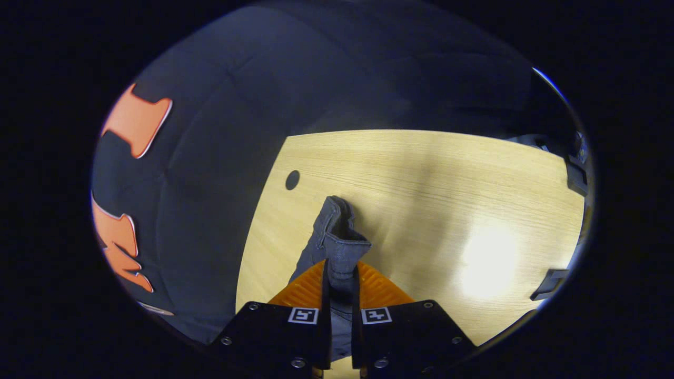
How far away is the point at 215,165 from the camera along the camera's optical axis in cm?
31.5

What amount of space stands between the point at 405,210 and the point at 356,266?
119mm

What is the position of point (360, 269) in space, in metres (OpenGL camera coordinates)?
(0.018, -0.070, -0.123)

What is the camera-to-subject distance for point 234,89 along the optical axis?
275mm

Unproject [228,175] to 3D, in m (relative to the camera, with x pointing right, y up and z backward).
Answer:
(-0.274, 0.052, -0.352)

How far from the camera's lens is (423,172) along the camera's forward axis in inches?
8.41

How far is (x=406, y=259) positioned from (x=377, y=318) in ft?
0.483

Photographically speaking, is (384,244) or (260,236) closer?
(384,244)

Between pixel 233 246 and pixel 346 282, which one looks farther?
pixel 233 246

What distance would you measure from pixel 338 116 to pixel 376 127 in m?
0.173

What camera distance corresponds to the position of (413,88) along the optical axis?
1.508ft

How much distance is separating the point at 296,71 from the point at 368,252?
1.815ft

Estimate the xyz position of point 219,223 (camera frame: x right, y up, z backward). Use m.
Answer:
(-0.312, -0.089, -0.352)

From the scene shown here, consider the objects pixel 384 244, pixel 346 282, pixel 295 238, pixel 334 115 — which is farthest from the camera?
pixel 334 115

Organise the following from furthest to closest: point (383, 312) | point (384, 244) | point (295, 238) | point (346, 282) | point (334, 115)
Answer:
point (334, 115)
point (295, 238)
point (384, 244)
point (346, 282)
point (383, 312)

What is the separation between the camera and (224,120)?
0.295 meters

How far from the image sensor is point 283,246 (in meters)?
0.327

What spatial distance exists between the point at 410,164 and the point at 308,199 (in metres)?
0.203

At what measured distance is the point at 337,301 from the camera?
110 mm

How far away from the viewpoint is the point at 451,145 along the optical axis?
7.74 inches

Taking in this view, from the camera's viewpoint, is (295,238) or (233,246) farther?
(233,246)

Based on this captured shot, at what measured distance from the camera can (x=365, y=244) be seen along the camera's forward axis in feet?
0.440

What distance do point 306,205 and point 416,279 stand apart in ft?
0.800
